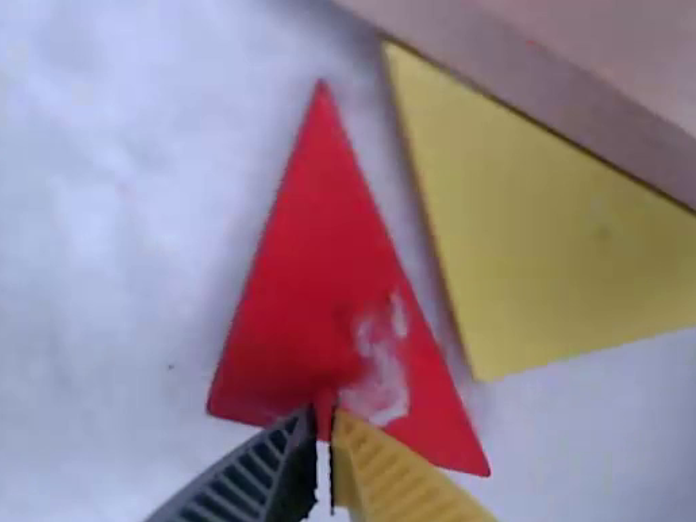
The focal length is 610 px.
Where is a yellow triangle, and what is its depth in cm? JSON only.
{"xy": [556, 256], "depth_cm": 11.7}
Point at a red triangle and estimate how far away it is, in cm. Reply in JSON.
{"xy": [327, 309], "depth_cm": 12.1}
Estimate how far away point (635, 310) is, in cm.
12.3
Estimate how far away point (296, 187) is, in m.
0.111
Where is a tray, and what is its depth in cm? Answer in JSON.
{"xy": [596, 119], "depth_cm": 10.5}
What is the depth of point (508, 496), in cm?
16.1
